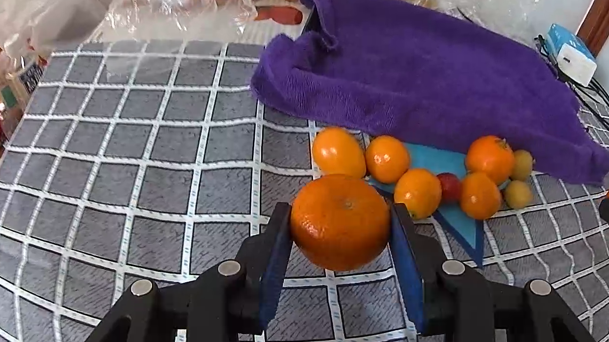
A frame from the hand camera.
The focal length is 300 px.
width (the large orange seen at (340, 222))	4 centimetres.
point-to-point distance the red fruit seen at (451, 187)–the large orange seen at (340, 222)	13 centimetres.
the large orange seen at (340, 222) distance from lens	10 centimetres.
